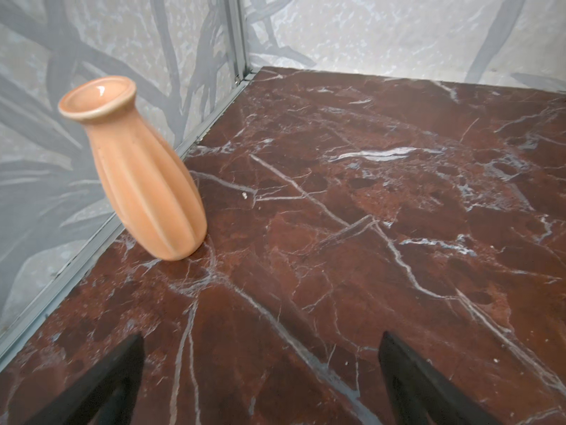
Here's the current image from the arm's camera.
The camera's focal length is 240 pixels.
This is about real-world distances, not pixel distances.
Question: Measure how far the spot at 68,53 and the spot at 256,341 are from each other. Tell me briefly.
Answer: Somewhere around 30.3 centimetres.

Question: Give an estimate of the distance between the spot at 183,76 and the spot at 235,199. Tell me briefly.
Answer: It comes to 24.2 centimetres.

Question: Along the viewing direction, how far away is the spot at 183,76? Tell me briefly.
Answer: Estimated at 35.7 centimetres.

